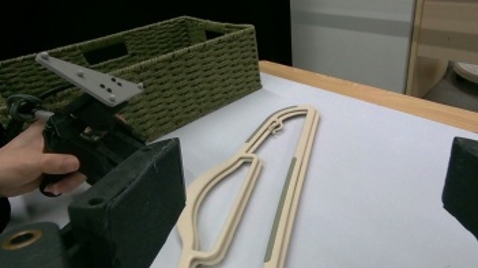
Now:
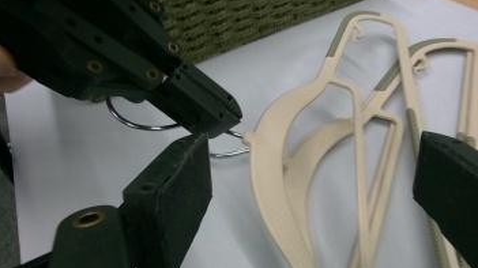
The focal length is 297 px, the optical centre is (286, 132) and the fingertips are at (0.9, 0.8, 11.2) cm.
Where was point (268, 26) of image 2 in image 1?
[182, 120]
